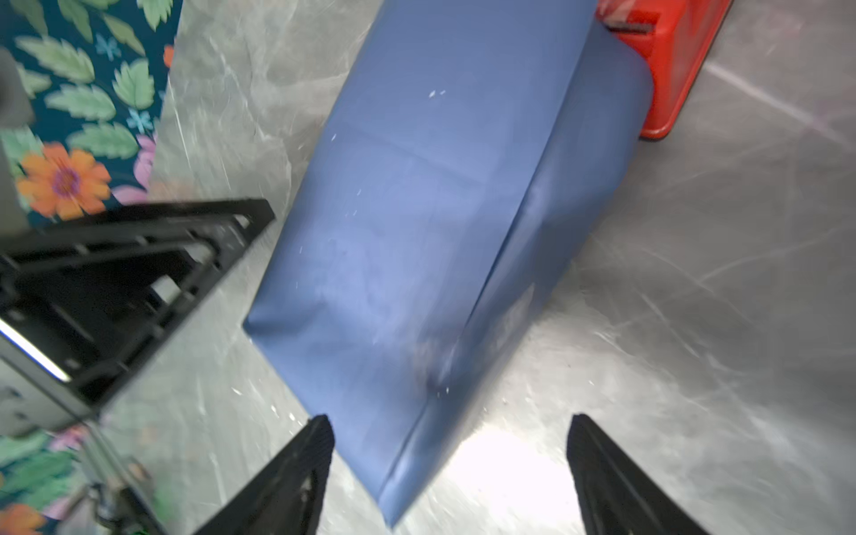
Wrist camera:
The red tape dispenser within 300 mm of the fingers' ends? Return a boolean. true
